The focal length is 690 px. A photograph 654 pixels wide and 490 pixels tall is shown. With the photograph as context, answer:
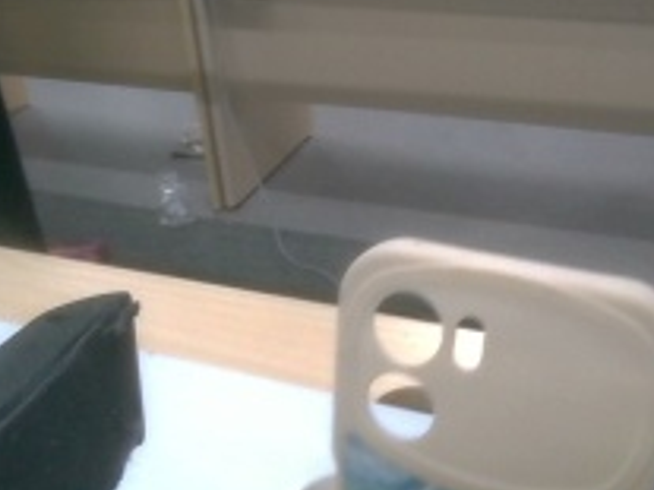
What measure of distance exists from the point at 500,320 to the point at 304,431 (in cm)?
21.1

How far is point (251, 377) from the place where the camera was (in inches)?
14.98

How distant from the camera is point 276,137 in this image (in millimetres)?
2100

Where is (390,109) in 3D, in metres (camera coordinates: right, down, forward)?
(0.152, -0.321, 1.642)

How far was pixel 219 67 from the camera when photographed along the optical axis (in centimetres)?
174.0

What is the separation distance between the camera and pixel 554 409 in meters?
0.154

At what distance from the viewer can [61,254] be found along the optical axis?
1.736 meters

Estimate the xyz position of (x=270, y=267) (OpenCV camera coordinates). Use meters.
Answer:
(-0.134, 0.055, 1.670)

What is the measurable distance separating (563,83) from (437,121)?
96.9cm

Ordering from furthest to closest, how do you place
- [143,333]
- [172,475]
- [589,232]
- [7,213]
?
[589,232], [7,213], [143,333], [172,475]

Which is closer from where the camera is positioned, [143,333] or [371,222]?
[143,333]

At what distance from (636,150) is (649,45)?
805 millimetres

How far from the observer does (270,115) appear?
2.044 m

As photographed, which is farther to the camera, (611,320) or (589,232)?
(589,232)

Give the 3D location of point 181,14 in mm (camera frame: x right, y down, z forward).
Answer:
(-342, -546, 1678)

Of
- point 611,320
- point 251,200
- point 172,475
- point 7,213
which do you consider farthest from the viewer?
point 251,200

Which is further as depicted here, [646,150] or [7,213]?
[646,150]

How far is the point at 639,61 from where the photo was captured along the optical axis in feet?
4.524

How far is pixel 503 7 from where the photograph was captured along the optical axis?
1428mm

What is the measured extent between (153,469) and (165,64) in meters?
1.585

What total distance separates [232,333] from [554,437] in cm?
31.3

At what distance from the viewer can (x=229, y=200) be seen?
1.923 metres

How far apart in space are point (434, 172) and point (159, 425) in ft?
5.933
